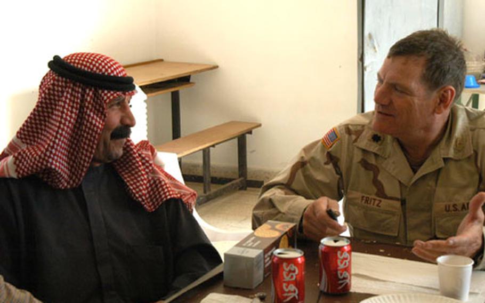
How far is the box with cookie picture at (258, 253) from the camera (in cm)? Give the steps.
Opposite edges: (289, 222), (226, 286)
Actual size ≈ 22.2 cm
Apparent size = √((289 - 226)² + (286 - 222)²) = 90 px
Focal length ≈ 740 px
Distance = focal length × actual size / apparent size = 740 × 22.2 / 90 = 182.5 cm
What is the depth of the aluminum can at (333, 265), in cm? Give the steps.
Opposite edges: (335, 236), (335, 295)
Actual size ≈ 13.9 cm
Apparent size = 295 - 236 = 59 px
Distance = focal length × actual size / apparent size = 740 × 13.9 / 59 = 174.3 cm
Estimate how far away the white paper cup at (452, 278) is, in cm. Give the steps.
Opposite edges: (454, 254), (454, 299)
Actual size ≈ 10.3 cm
Apparent size = 299 - 254 = 45 px
Distance = focal length × actual size / apparent size = 740 × 10.3 / 45 = 169.4 cm
